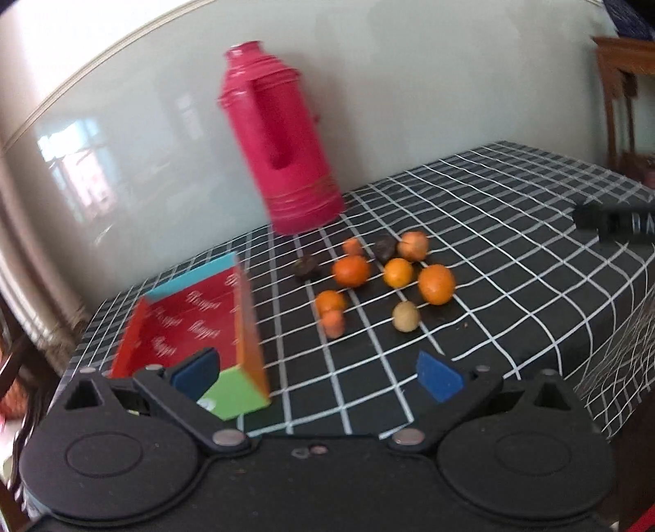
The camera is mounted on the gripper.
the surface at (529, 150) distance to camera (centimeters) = 54.9
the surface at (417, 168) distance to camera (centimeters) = 63.8
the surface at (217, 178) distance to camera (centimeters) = 60.0
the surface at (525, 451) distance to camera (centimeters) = 4.6
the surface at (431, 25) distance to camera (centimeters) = 49.9
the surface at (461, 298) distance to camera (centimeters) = 27.8
